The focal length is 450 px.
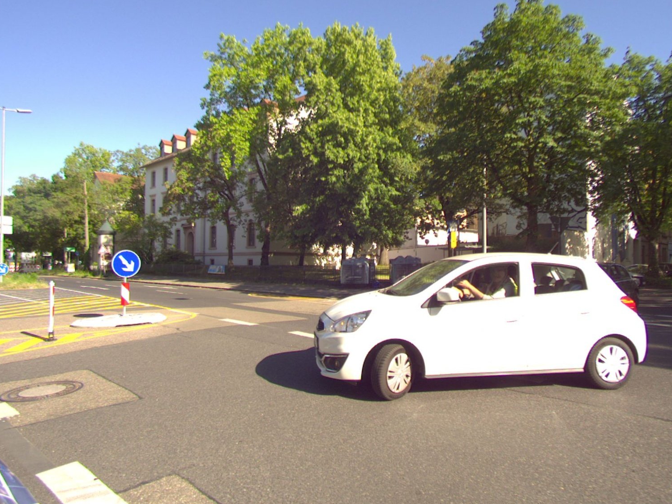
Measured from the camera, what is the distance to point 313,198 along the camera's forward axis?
26654 mm

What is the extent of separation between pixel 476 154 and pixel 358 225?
38.2 ft

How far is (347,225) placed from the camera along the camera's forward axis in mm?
25900

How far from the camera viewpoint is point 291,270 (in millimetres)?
34833

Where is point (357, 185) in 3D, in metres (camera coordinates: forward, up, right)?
(28.54, 4.11, 1.37)

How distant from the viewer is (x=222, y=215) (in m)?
36.2

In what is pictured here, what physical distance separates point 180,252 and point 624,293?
45.7 m

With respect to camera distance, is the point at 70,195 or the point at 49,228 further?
the point at 49,228

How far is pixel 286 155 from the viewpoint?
88.6 feet

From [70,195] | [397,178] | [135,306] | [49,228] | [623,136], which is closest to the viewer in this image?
[135,306]

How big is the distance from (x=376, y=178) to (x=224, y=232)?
24.2 meters

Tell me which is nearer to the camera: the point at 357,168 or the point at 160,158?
the point at 357,168

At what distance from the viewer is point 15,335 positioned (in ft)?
26.9

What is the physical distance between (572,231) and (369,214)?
751 inches

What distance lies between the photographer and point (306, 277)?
2816cm

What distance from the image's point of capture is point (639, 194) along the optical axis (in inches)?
1155

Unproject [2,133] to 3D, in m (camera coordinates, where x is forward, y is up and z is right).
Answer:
(23.07, 5.85, -16.94)

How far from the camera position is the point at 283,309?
1274 centimetres

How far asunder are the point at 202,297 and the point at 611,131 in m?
15.9

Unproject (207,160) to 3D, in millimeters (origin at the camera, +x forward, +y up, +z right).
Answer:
(35410, 7015, -10156)

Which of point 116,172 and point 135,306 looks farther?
point 116,172

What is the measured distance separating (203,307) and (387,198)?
718 inches

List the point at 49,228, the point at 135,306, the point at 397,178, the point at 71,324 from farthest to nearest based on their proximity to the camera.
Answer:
the point at 49,228 → the point at 397,178 → the point at 135,306 → the point at 71,324
